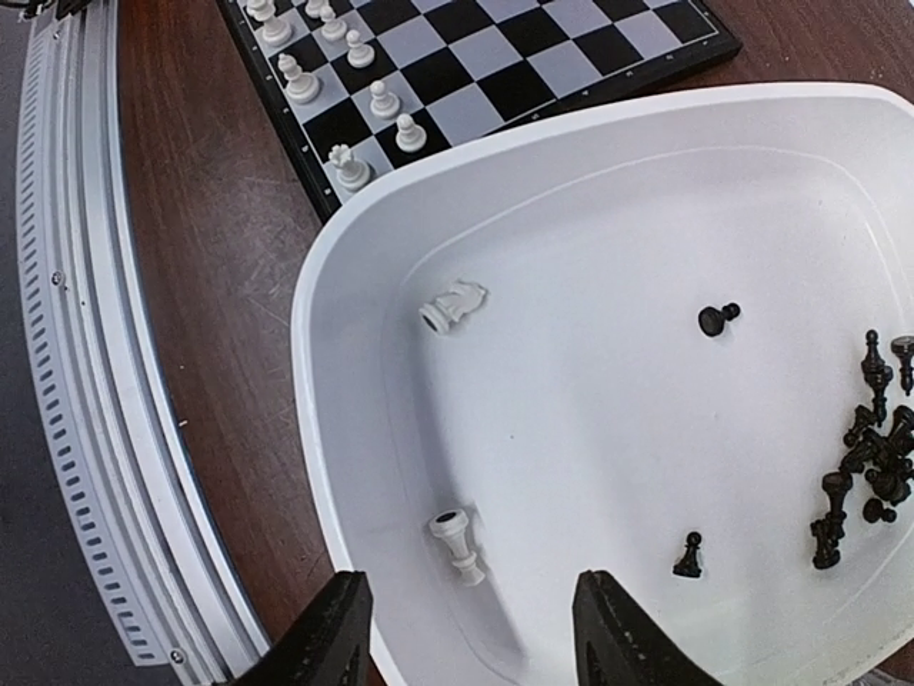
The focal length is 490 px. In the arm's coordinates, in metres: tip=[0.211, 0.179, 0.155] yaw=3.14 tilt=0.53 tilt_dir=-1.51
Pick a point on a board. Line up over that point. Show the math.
Board: pixel (477, 67)
Where the gripper would land: (484, 484)
Error right in the picture ≈ 0.004 m
Error up in the picture ≈ 0.221 m
Picture right, in the arm's axes = (cos(yaw), sin(yaw)) = (cos(3.14), sin(3.14)) = (-1.000, 0.002)
Picture up, in the arm's axes = (-sin(yaw), cos(yaw)) = (-0.002, -1.000)
Move = error right × picture right + error up × picture up = 0.004 × (-1.000, 0.002) + 0.221 × (-0.002, -1.000) = (-0.004, -0.221) m
New position = tip + move = (0.211, 0.179) + (-0.004, -0.221) = (0.207, -0.042) m
Length of the move = √((-0.004)² + (-0.221)²) = 0.221 m
Lined up before moving (within 0.02 m)? 0.221 ≥ 0.02, so no
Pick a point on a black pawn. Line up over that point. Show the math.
Black pawn: pixel (711, 320)
Where the gripper would land: (484, 484)
Error right in the picture ≈ 0.118 m
Error up in the picture ≈ 0.076 m
Picture right, in the arm's axes = (cos(yaw), sin(yaw)) = (cos(3.14), sin(3.14)) = (-1.000, 0.002)
Picture up, in the arm's axes = (-sin(yaw), cos(yaw)) = (-0.002, -1.000)
Move = error right × picture right + error up × picture up = 0.118 × (-1.000, 0.002) + 0.076 × (-0.002, -1.000) = (-0.118, -0.076) m
New position = tip + move = (0.211, 0.179) + (-0.118, -0.076) = (0.093, 0.103) m
Length of the move = √((-0.118)² + (-0.076)²) = 0.140 m
Lined up before moving (within 0.02 m)? 0.140 ≥ 0.02, so no
